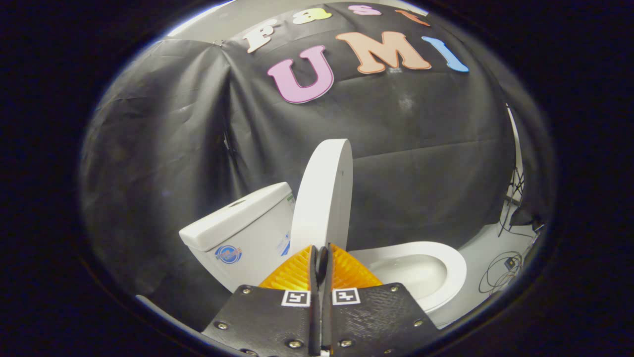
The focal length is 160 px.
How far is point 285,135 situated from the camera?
697 millimetres

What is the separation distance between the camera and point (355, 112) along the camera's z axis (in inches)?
22.30

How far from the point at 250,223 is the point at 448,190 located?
703mm

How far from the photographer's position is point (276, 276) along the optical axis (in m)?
0.087

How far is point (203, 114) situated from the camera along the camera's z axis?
0.512m

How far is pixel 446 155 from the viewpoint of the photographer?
0.494 meters

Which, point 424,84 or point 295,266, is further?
point 424,84

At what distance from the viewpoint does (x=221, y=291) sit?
407 millimetres

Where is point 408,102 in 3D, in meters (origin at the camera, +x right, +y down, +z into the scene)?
(0.335, -0.363, 0.481)

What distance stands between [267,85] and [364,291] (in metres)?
0.920

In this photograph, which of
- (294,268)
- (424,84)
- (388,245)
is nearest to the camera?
(294,268)

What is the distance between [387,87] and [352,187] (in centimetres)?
49.7

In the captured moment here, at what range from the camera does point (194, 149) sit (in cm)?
47.3

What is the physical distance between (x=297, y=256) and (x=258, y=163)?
63.7cm

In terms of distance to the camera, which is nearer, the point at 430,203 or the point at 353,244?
the point at 430,203

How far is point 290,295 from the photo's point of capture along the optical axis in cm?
6.4

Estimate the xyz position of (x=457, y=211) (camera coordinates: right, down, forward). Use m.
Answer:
(0.604, 0.136, 0.523)
